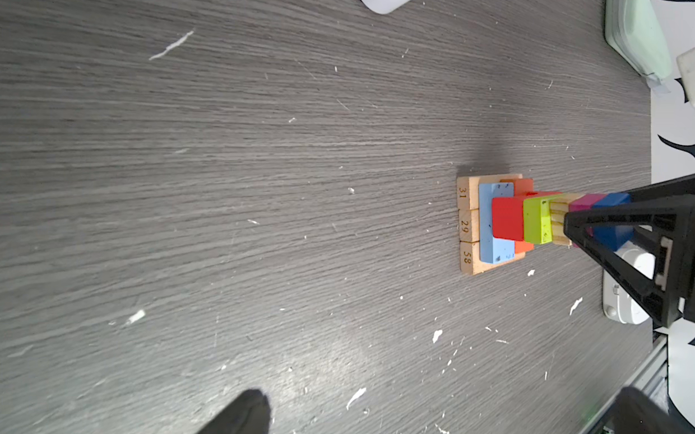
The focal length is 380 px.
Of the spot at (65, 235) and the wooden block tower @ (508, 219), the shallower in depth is the spot at (65, 235).
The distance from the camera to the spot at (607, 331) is 461mm.
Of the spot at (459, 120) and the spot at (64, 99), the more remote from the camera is the spot at (459, 120).
